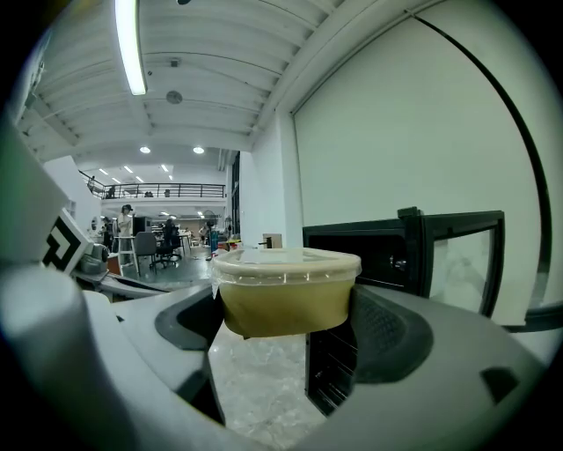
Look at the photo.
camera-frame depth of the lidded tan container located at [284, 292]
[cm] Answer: Somewhere near 5.9 centimetres.
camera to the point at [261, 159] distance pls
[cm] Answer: Its depth is about 186.7 centimetres.
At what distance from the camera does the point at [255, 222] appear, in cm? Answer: Roughly 212.1 centimetres.
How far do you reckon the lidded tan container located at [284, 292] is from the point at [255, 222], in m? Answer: Around 2.111 metres.
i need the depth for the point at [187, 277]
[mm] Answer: Roughly 1954 millimetres from the viewpoint.
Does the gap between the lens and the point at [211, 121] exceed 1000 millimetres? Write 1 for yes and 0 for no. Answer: 1
